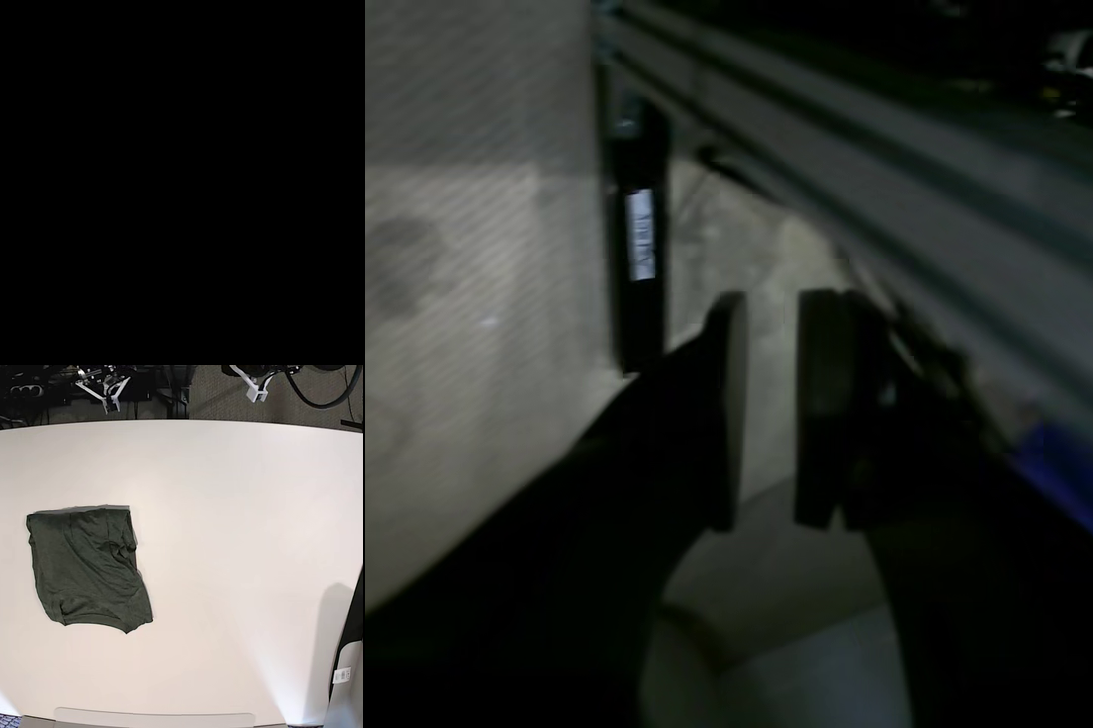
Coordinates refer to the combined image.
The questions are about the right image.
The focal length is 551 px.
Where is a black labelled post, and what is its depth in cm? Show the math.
Position in the image: (641, 243)
Endpoints: (605, 221), (666, 217)
Apparent span = sqrt((666 - 605)^2 + (221 - 217)^2) = 61 px
Real span ≈ 6.1 cm
Depth = focal length * real span / apparent span = 551 * 6.1 / 61 = 55.1 cm
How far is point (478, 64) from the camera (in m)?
0.47
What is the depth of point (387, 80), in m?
0.45
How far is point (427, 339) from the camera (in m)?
0.57
